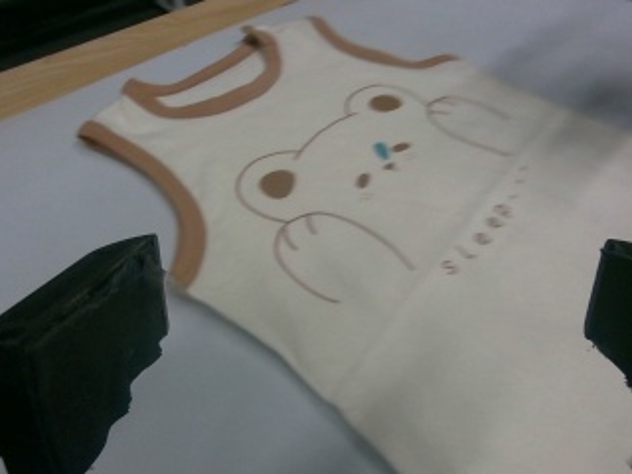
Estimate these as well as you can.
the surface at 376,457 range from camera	163 millimetres
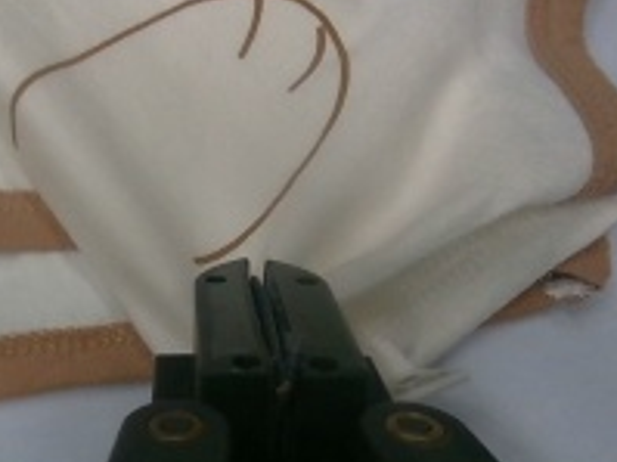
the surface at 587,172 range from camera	126 millimetres
